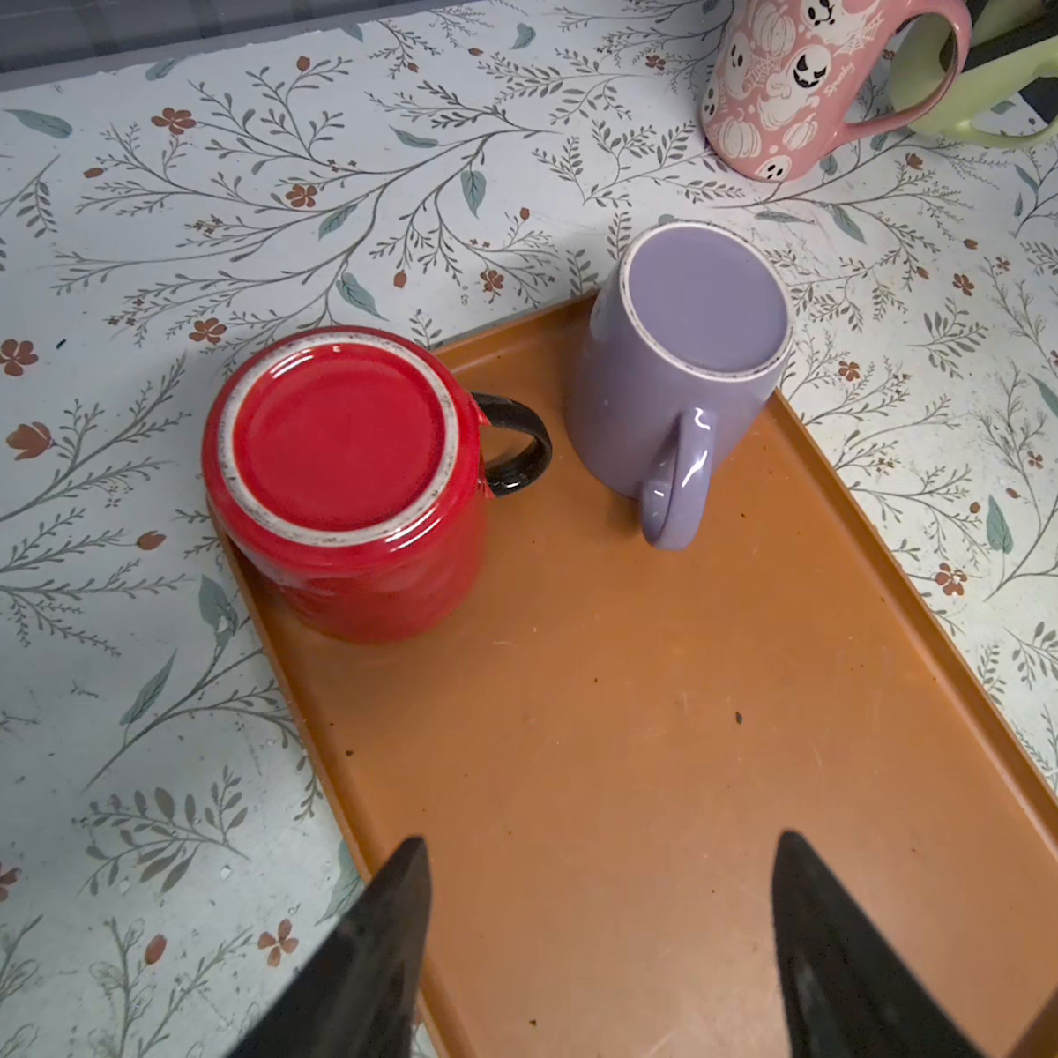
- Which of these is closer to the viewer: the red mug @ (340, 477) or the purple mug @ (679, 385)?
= red mug
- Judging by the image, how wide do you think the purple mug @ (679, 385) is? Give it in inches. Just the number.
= 3.0
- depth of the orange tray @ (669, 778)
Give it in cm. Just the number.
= 25.2
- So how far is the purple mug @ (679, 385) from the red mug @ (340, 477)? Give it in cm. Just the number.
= 12.1
